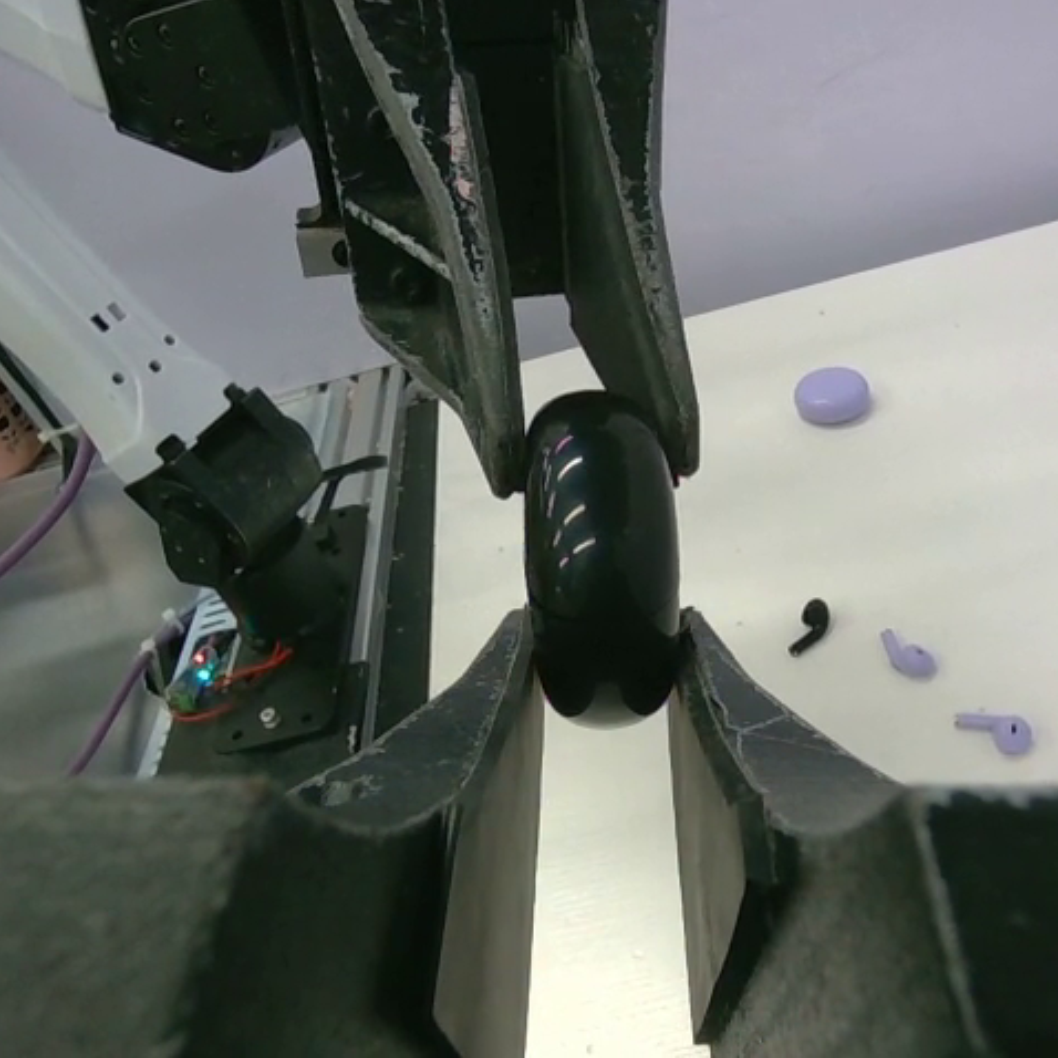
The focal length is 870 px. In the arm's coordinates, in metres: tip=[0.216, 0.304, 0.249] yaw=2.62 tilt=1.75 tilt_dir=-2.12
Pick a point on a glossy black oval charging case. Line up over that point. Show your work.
Glossy black oval charging case: pixel (598, 516)
Going straight down, the gripper lands at: (611, 627)
Error right in the picture ≈ 0.007 m
Error up in the picture ≈ -0.020 m (as if seen from straight overhead; perspective puts the point's pixel above the landing spot)
Picture right, in the arm's axes = (cos(yaw), sin(yaw)) = (cos(2.62), sin(2.62)) = (-0.867, 0.498)
Picture up, in the arm's axes = (-sin(yaw), cos(yaw)) = (-0.498, -0.867)
Move = error right × picture right + error up × picture up = 0.007 × (-0.867, 0.498) + (-0.020) × (-0.498, -0.867) = (0.004, 0.021) m
New position = tip + move = (0.216, 0.304) + (0.004, 0.021) = (0.220, 0.325) m
Length of the move = √(0.004² + 0.021²) = 0.021 m
Lined up already (within 0.02 m)? 0.021 ≥ 0.02, so no
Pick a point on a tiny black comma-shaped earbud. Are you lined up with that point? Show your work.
Tiny black comma-shaped earbud: pixel (806, 627)
Going straight down, the gripper lands at: (611, 627)
Error right in the picture ≈ 0.056 m
Error up in the picture ≈ 0.209 m
Picture right, in the arm's axes = (cos(yaw), sin(yaw)) = (cos(2.62), sin(2.62)) = (-0.867, 0.498)
Picture up, in the arm's axes = (-sin(yaw), cos(yaw)) = (-0.498, -0.867)
Move = error right × picture right + error up × picture up = 0.056 × (-0.867, 0.498) + 0.209 × (-0.498, -0.867) = (-0.153, -0.153) m
New position = tip + move = (0.216, 0.304) + (-0.153, -0.153) = (0.063, 0.151) m
Length of the move = √((-0.153)² + (-0.153)²) = 0.216 m
Lined up (within 0.02 m)? 0.216 ≥ 0.02, so no
